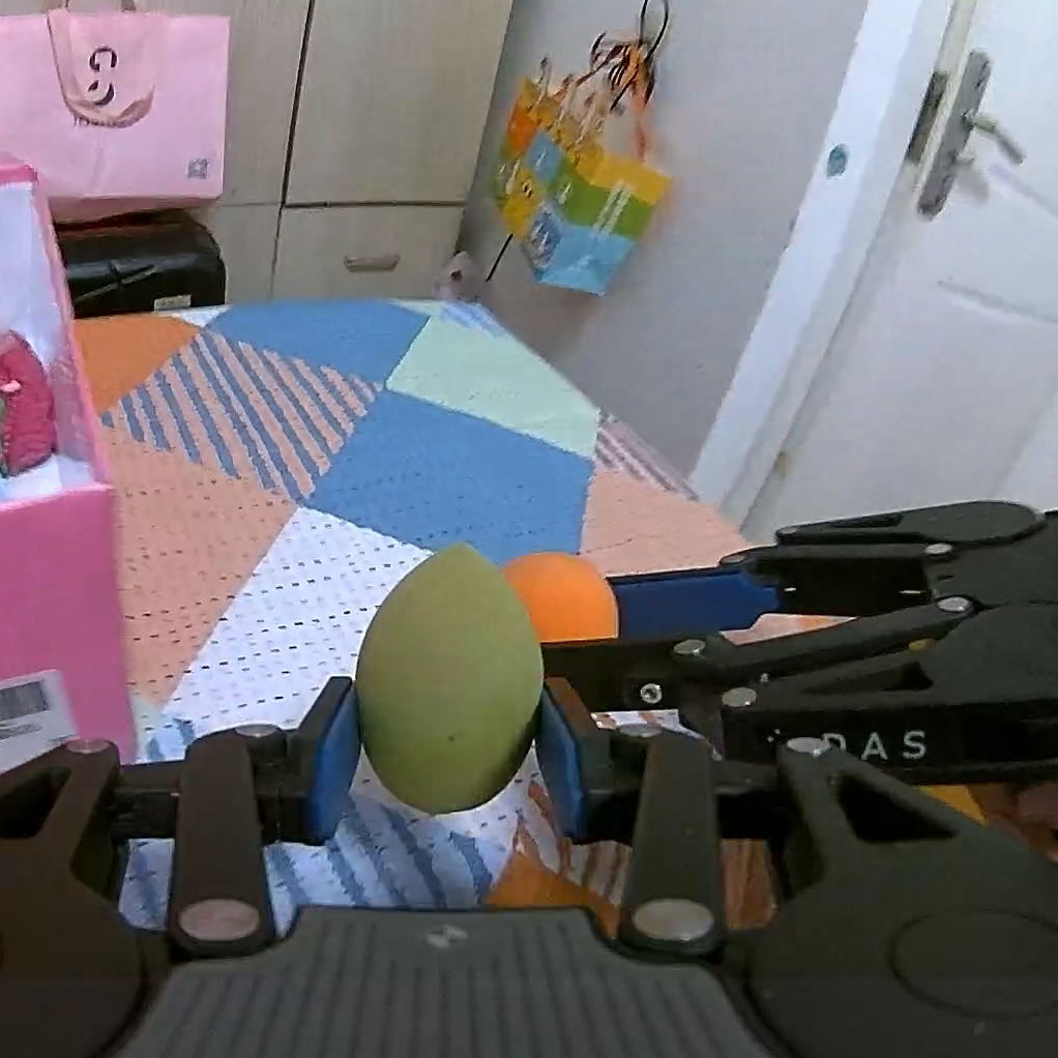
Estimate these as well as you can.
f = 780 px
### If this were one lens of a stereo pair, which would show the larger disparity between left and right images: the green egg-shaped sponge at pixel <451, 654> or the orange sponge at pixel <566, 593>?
the green egg-shaped sponge

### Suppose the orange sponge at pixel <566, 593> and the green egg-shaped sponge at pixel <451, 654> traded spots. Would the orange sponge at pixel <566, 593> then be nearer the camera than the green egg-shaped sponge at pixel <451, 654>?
yes

